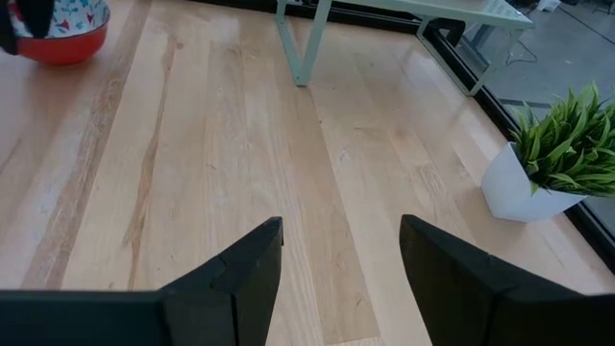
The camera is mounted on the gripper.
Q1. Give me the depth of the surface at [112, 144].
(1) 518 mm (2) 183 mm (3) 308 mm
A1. (3)

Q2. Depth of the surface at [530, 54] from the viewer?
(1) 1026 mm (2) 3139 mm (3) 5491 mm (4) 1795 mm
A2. (2)

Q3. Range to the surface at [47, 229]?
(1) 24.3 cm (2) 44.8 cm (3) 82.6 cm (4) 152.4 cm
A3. (1)

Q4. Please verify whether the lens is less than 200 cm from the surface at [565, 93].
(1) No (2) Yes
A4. (1)

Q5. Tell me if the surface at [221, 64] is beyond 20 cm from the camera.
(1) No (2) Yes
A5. (2)

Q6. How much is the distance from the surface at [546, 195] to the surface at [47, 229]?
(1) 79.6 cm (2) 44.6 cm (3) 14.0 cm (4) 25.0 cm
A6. (2)

